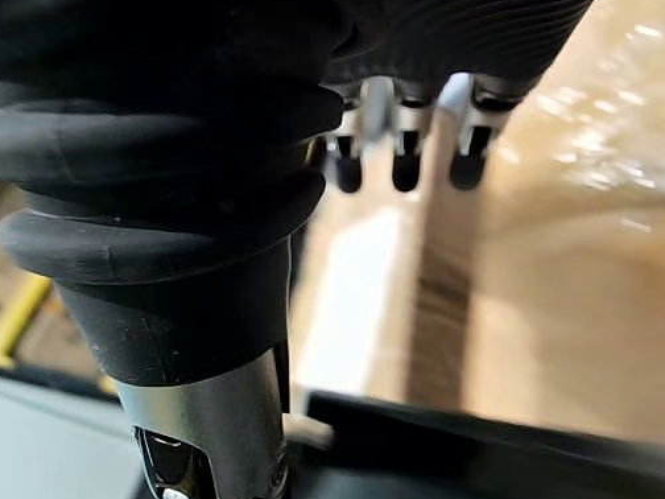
Q: Is distance camera to the spot at pixel (564, 238) smaller than 3.2 inches?
A: No B: Yes
A: A: No
Q: What's the distance from my viewpoint to the spot at pixel (182, 387)?
A: 2.7 inches B: 1.3 inches C: 0.6 inches D: 6.0 inches
A: A: 2.7 inches
Q: Depth reading at the spot at pixel (376, 42)?
A: 4.7 inches B: 2.6 inches
A: B: 2.6 inches
Q: What's the depth to the spot at pixel (8, 221)?
A: 7.4 inches B: 2.5 inches C: 4.3 inches
A: B: 2.5 inches
Q: At what distance from the camera does the spot at pixel (239, 424) appear?
A: 3.1 inches B: 22.4 inches C: 6.0 inches D: 11.6 inches
A: A: 3.1 inches
Q: what depth is the spot at pixel (226, 279) at
A: 3.7 inches B: 2.5 inches
A: B: 2.5 inches
Q: depth of the spot at pixel (525, 20)
A: 3.0 inches B: 6.4 inches
A: A: 3.0 inches
